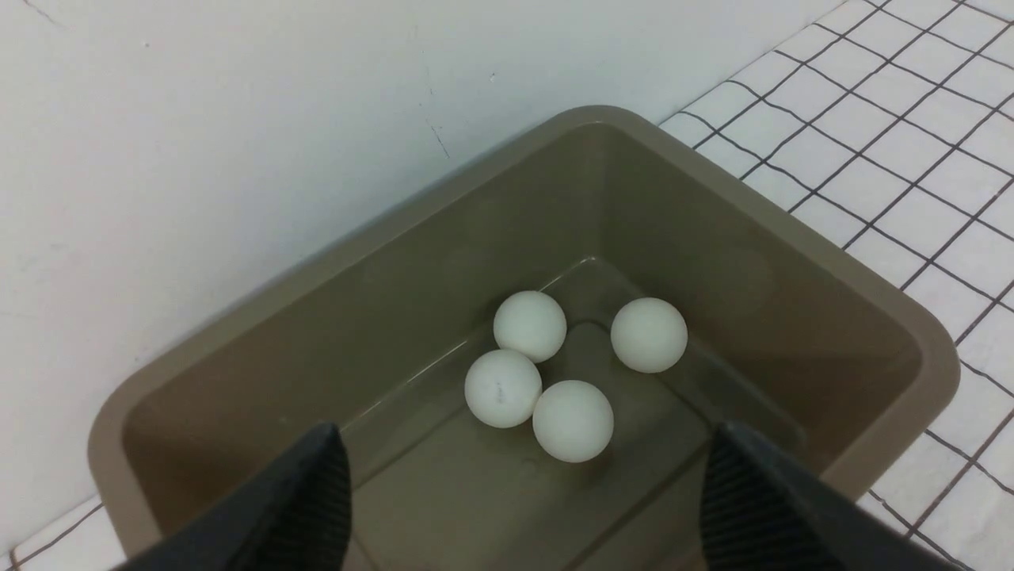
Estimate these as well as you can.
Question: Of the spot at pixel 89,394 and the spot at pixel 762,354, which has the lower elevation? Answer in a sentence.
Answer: The spot at pixel 762,354 is lower.

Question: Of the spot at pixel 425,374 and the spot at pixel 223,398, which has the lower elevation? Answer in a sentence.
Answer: It's the spot at pixel 425,374.

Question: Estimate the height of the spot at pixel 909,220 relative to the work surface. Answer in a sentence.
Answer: Its height is 0 millimetres.

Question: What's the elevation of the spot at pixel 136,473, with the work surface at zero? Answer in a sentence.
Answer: Its height is 98 millimetres.

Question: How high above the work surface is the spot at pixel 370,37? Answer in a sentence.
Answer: Its height is 186 millimetres.

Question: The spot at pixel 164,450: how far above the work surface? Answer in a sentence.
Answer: Its height is 78 millimetres.

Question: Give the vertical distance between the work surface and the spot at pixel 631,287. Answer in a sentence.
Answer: It's 24 millimetres up.

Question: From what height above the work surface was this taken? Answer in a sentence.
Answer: It's 365 millimetres up.

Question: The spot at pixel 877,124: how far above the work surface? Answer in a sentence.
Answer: Its height is 0 millimetres.

